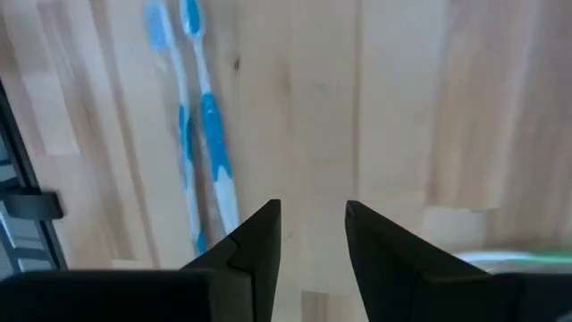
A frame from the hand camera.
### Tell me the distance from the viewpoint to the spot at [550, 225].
17.9 centimetres.

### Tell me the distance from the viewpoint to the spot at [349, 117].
18.3 centimetres.

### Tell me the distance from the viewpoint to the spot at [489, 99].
16.4 centimetres.

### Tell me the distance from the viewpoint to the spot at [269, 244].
7.7 centimetres.

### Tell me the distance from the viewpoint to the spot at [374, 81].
17.3 centimetres.

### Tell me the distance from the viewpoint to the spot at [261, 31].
17.6 centimetres.

